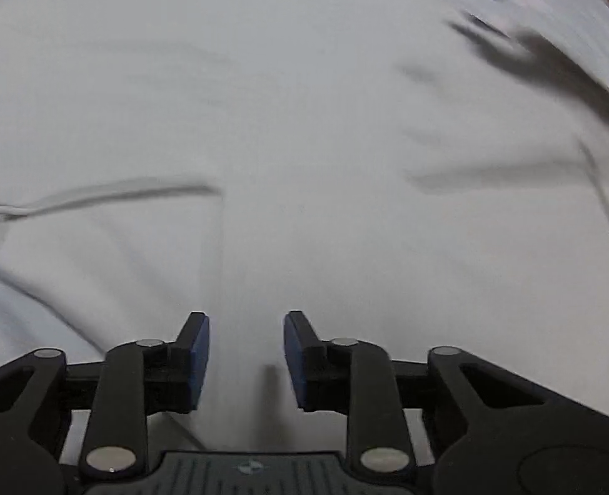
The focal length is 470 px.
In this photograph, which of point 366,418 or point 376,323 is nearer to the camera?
point 366,418

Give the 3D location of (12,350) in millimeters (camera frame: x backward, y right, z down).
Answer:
(-161, -120, 46)

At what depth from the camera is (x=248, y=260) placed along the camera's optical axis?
0.682 ft

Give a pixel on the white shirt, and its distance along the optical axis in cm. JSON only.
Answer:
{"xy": [247, 94], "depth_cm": 26.4}

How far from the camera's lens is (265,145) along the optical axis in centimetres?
24.5

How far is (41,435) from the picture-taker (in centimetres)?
6.6

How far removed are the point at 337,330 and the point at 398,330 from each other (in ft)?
0.098

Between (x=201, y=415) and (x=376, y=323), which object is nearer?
(x=201, y=415)

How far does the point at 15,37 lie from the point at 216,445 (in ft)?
0.988

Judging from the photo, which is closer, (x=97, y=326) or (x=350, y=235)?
(x=97, y=326)

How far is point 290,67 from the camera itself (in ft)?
0.934

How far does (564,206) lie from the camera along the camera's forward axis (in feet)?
0.909

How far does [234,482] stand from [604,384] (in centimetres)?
24.6

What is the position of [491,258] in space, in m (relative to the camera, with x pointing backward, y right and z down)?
(-0.241, 0.104, 0.008)

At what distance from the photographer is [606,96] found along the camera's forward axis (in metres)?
0.370

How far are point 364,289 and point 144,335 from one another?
10.1 cm

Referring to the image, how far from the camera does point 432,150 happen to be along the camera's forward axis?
27.1cm

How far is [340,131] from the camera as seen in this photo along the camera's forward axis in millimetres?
263
